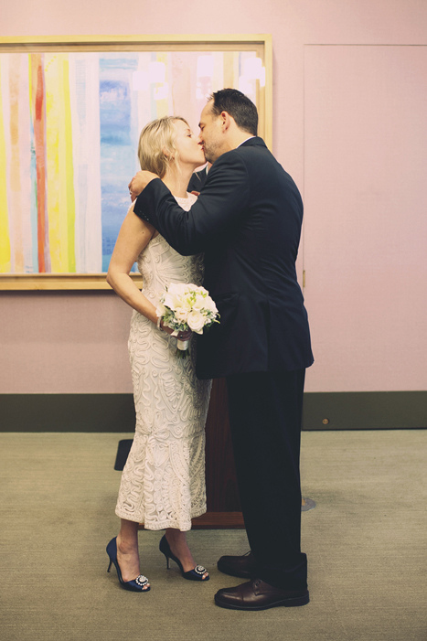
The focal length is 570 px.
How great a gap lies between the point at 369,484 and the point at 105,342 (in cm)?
197

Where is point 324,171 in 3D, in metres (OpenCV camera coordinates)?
(0.76, -1.02, 3.87)

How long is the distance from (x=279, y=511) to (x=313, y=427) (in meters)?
2.10

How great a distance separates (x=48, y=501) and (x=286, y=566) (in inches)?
54.7

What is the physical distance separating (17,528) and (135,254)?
141 centimetres

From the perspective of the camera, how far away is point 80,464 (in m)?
3.34

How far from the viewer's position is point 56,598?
1.99 metres

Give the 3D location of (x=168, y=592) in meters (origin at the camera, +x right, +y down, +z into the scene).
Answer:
(-0.16, 0.98, 2.03)

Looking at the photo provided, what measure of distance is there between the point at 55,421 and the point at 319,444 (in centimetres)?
181

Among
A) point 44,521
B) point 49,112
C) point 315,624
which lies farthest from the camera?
point 49,112

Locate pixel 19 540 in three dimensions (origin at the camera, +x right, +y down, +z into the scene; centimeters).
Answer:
(-83, 94, 242)

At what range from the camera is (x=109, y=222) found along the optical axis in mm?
3828

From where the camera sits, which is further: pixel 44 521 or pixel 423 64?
pixel 423 64

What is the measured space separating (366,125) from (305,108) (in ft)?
1.41

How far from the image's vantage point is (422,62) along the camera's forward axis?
12.6 feet

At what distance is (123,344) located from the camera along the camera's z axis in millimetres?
3939

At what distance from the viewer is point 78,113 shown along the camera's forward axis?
3766mm

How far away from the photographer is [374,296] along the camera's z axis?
3.98 metres

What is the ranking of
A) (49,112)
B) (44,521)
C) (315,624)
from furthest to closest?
(49,112)
(44,521)
(315,624)

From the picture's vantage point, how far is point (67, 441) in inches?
148

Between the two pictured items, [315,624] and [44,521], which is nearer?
[315,624]

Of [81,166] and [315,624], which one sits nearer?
[315,624]

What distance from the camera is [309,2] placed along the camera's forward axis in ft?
12.3
